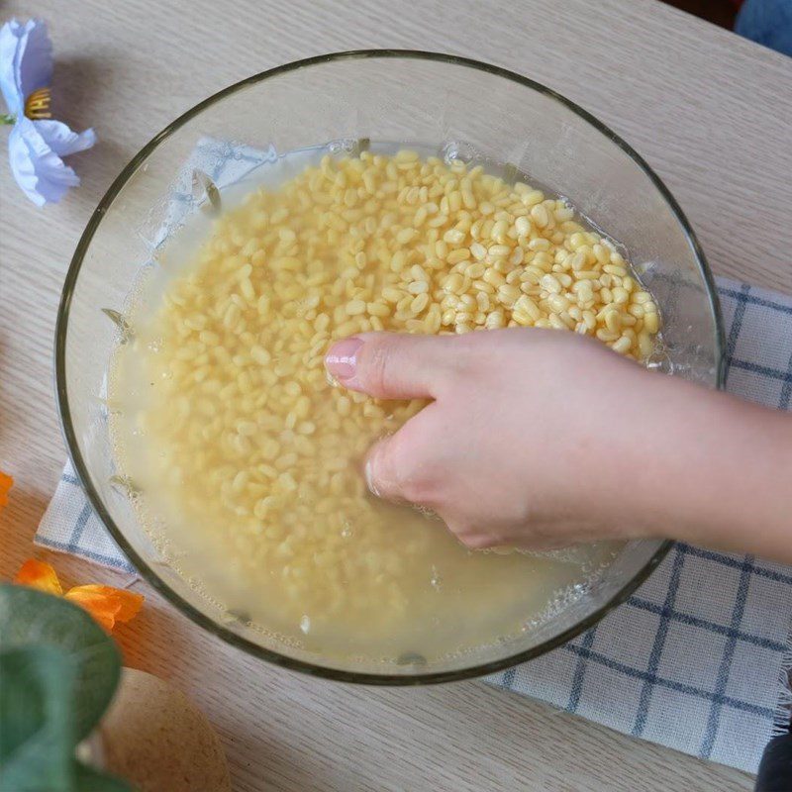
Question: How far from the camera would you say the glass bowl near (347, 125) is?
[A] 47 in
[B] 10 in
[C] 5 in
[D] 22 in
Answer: D

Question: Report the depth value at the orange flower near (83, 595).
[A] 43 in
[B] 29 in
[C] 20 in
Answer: C

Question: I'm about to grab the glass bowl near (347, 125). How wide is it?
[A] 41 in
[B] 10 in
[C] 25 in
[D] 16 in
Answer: B

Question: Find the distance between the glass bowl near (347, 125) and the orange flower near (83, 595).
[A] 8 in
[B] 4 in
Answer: A

